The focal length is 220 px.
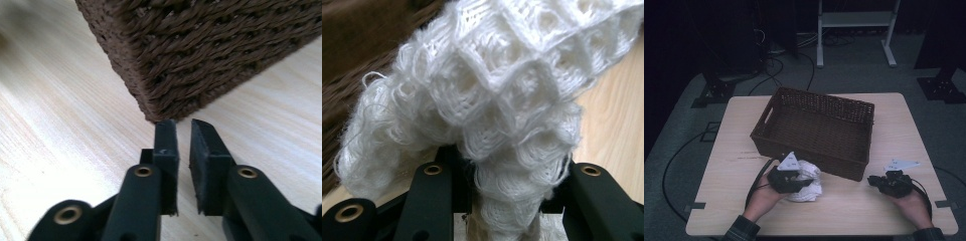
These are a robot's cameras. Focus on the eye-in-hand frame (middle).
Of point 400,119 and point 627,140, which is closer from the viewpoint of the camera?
point 400,119

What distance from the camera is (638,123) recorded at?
0.214m

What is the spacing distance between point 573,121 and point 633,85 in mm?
228

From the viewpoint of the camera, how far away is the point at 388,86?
0.071 m

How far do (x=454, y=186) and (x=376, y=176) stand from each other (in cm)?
3.2

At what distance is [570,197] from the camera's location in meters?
0.072

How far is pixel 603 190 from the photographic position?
6.4cm

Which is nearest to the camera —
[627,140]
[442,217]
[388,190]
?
[442,217]

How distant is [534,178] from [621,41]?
0.153 ft

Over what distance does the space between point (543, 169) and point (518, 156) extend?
0.011m

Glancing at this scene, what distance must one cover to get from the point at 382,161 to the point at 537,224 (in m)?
0.061

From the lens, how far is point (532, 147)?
0.064 m

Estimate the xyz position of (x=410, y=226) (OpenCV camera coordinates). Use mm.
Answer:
(-17, 25, 51)

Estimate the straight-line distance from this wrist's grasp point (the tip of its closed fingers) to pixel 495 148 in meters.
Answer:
0.052

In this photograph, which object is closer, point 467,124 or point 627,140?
point 467,124

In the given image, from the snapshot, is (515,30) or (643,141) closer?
(515,30)

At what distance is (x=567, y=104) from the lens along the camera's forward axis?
61mm

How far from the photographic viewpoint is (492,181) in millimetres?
69

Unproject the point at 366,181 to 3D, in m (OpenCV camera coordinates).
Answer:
(-0.045, 0.024, 0.084)

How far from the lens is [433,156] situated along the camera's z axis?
3.30 inches

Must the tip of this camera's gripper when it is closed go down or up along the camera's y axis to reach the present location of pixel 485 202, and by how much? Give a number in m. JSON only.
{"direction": "down", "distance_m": 0.020}

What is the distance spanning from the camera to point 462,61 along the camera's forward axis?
56mm

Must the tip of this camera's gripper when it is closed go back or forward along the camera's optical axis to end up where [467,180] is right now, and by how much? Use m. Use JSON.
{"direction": "back", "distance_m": 0.036}

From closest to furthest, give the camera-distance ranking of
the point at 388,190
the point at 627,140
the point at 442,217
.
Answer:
1. the point at 442,217
2. the point at 388,190
3. the point at 627,140

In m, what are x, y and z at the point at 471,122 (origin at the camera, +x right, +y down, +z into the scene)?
(-0.003, 0.001, 0.061)

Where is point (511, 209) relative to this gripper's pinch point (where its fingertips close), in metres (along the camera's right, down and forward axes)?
(0.002, 0.021, -0.043)
